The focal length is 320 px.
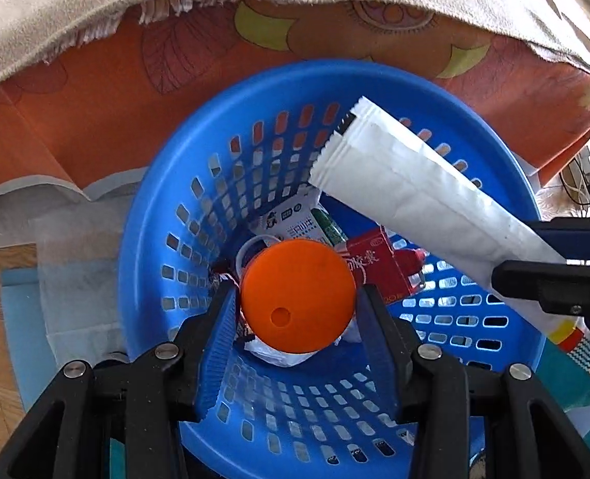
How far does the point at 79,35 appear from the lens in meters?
0.091

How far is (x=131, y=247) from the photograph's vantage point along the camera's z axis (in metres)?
0.124

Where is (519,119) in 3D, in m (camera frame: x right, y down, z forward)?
(0.247, -0.125, 0.266)

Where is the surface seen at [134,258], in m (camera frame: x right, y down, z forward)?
(-0.069, 0.009, 0.124)

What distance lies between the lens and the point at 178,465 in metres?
0.045

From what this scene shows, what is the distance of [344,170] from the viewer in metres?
0.107

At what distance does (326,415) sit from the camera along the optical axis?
22.0 cm

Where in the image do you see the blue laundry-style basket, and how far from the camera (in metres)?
(439, 101), 0.169 metres

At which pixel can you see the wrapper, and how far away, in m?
[418,199], 0.102 m

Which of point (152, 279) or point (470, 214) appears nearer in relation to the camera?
point (470, 214)

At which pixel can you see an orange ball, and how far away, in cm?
(297, 296), 11.2 cm

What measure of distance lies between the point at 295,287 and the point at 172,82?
13.4 centimetres

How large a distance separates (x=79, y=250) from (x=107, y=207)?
70mm

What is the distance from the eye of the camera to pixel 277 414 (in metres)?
0.203

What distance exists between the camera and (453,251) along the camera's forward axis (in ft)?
0.348

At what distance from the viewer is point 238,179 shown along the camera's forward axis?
0.226 metres

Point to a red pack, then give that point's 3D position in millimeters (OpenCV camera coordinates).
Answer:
(379,260), at (73, 19, 267)

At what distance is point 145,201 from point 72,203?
1.033 ft

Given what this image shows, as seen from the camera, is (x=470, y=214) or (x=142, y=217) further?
(x=142, y=217)

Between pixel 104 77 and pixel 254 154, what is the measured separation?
11.1cm

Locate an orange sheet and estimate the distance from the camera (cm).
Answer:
(87, 90), 13.7 cm

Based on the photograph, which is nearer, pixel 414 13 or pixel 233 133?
pixel 414 13
